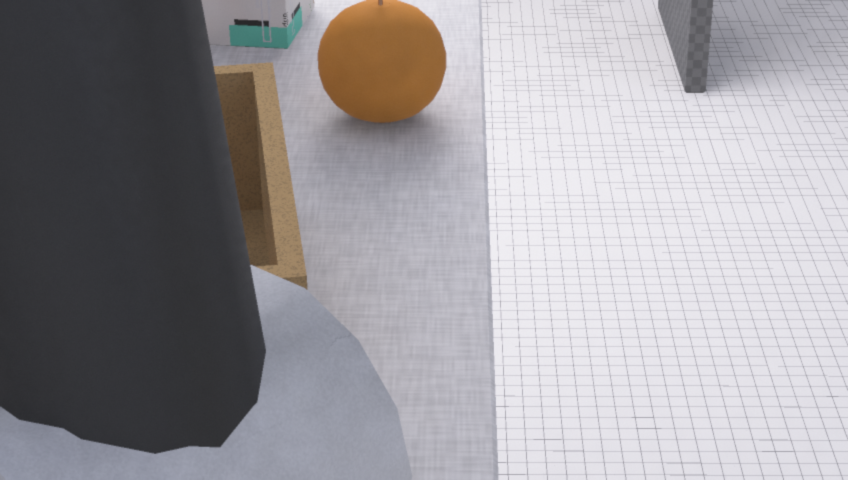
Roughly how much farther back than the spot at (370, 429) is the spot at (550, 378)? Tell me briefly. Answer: Around 135.4 centimeters deeper.
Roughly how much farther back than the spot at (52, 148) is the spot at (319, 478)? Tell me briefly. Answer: Around 5.0 centimeters deeper.
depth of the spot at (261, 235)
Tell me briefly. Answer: About 72.0 centimeters from the camera.
